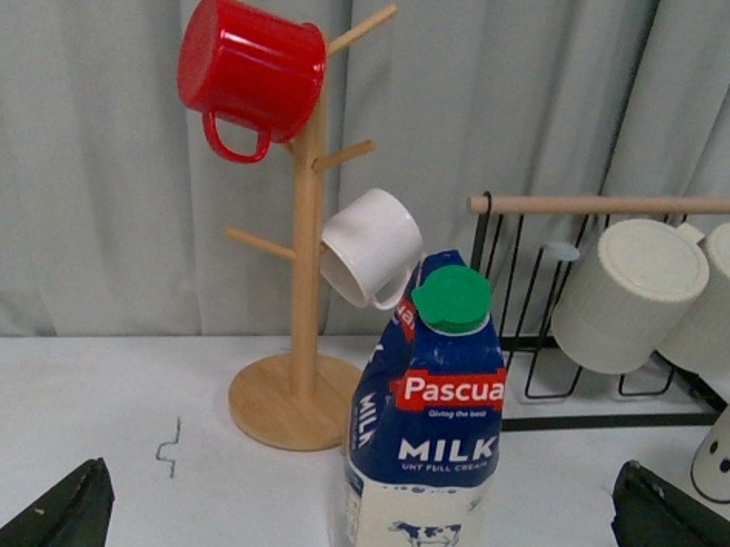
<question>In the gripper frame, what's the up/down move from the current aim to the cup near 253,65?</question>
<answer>2.9 cm up.</answer>
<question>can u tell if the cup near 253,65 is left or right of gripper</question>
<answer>Left.</answer>
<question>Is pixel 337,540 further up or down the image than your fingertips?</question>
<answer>Down.</answer>
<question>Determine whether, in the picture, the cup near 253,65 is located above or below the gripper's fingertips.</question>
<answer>Above.</answer>
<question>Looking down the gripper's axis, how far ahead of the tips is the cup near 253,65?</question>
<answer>~29.7 cm.</answer>
